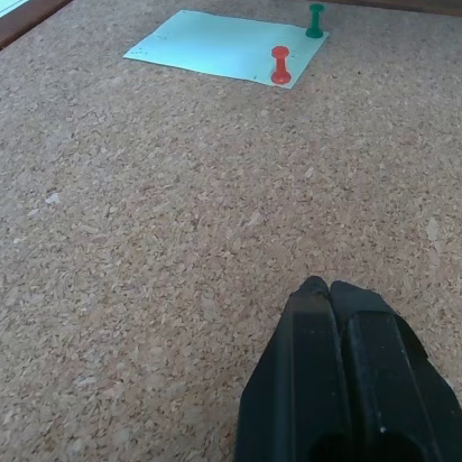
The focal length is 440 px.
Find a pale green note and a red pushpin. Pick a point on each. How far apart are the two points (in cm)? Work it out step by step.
Pale green note: pixel (227, 51), depth ≈ 18.8 cm
Red pushpin: pixel (279, 64), depth ≈ 16.7 cm
Gap in the image plane ≈ 2.8 cm
Depth gap = 18.8 − 16.7 = 2.1 cm
Straight-line distance = √(gap in the image plane² + depth gap²) = √(2.8² + 2.1²) = 3.5 cm
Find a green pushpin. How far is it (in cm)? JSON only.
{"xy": [316, 18], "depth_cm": 19.1}
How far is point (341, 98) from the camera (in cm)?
16.4
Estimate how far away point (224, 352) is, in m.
0.100
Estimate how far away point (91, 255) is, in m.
0.118
